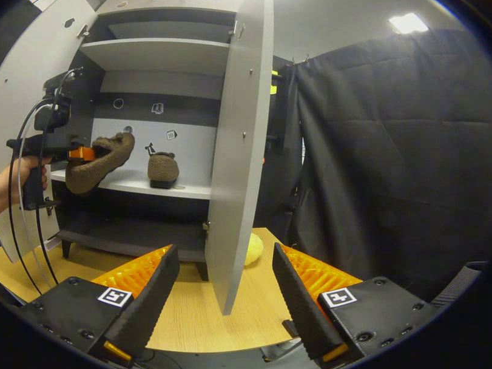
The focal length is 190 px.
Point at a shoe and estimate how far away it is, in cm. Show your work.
Pixel: (162, 164)
Endpoints: (147, 170), (178, 170)
Size in pixels = 178 - 147 = 31 px
True size ≈ 7.6 cm
Distance = focal length × true size / size in pixels = 190 × 7.6 / 31 = 46.6 cm
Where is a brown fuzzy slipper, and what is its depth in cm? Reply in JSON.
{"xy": [84, 173], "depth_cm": 32.3}
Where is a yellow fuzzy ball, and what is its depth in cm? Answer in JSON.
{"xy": [254, 245], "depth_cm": 70.9}
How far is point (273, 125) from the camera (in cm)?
119.3
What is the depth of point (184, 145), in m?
0.70
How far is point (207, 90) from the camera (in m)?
0.69
